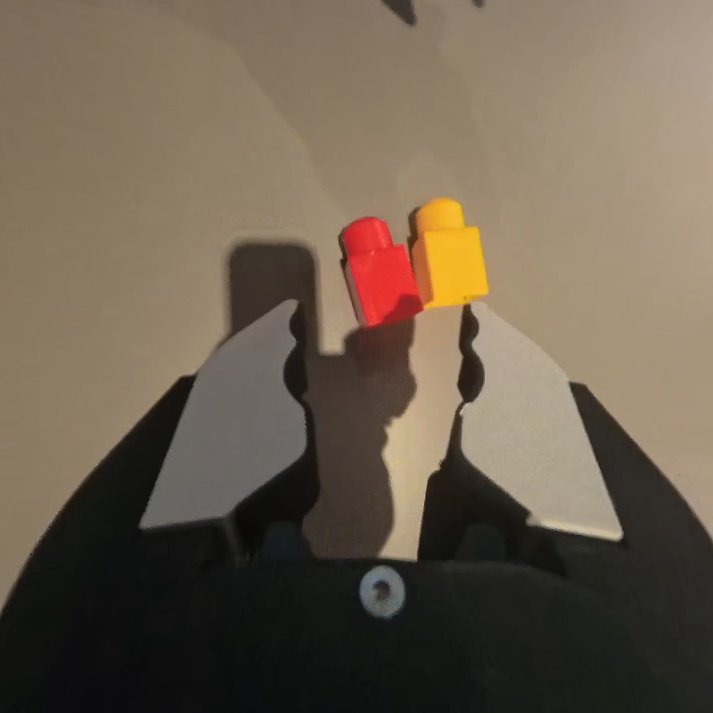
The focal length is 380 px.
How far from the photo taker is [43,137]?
20.9 centimetres

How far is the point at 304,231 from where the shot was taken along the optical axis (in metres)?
0.22

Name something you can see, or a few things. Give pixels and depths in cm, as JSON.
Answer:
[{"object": "yellow single-stud block", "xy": [449, 267], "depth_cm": 19.5}, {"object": "grey table", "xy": [131, 126], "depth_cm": 21.3}, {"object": "red single-stud block", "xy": [381, 276], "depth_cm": 19.3}]

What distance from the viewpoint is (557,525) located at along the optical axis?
6.1 cm

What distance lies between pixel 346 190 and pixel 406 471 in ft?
0.56

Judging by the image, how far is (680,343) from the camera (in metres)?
0.24

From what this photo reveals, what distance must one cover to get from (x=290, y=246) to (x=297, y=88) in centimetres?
9.9

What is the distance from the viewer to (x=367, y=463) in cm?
22.0

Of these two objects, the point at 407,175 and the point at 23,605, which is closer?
the point at 23,605

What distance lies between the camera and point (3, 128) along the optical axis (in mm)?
207

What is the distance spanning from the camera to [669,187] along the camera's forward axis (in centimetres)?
24.3

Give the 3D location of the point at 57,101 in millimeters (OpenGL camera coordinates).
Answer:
(-162, 141, -210)

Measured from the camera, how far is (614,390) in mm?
234

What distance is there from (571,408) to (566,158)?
0.23 m

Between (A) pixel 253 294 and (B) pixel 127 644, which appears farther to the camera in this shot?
(A) pixel 253 294

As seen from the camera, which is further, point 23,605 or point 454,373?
point 454,373

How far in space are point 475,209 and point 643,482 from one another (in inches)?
8.02

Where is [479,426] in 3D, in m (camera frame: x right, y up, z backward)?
(0.026, -0.014, -0.078)
